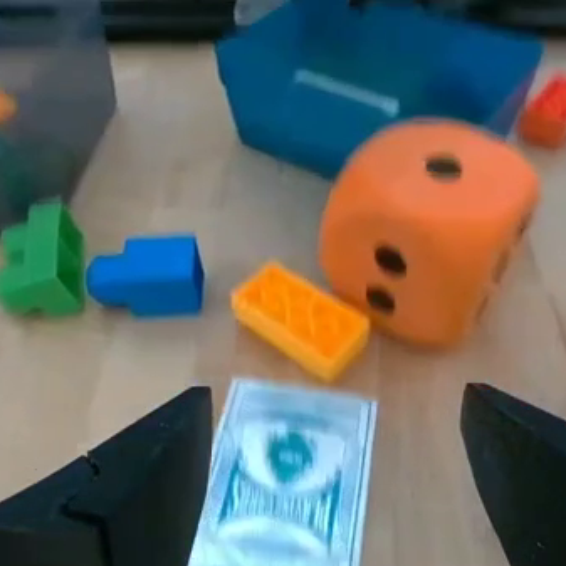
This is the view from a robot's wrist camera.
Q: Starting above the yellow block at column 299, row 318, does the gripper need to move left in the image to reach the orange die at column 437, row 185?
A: no
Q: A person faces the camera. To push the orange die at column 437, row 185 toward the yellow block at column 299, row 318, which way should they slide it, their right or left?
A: right
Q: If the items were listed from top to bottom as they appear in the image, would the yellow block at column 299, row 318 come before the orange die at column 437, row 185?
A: no
